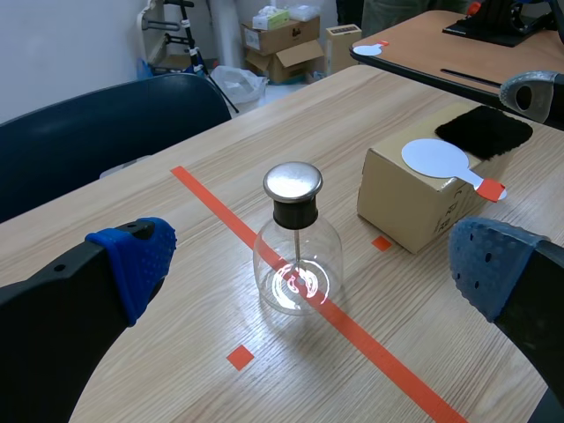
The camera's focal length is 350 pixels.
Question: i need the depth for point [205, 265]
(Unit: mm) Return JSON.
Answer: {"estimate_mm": 412}

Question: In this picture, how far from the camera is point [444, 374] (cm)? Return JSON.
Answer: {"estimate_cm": 31.4}

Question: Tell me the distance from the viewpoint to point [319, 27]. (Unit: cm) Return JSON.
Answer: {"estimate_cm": 228.5}

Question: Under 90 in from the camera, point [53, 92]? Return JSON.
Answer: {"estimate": true}

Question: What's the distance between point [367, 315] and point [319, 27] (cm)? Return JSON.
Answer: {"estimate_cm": 236.9}

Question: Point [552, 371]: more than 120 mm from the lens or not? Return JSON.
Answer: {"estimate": false}

